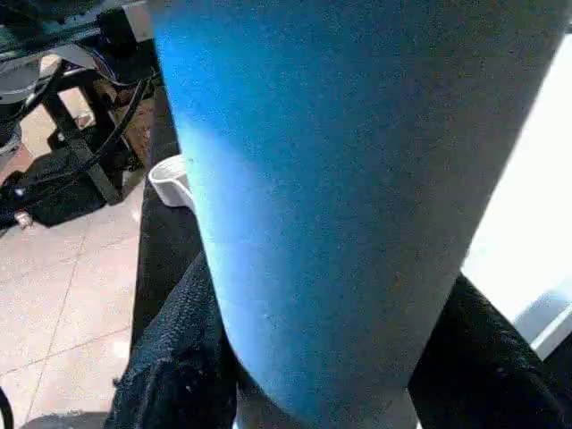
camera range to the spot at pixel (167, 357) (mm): 61
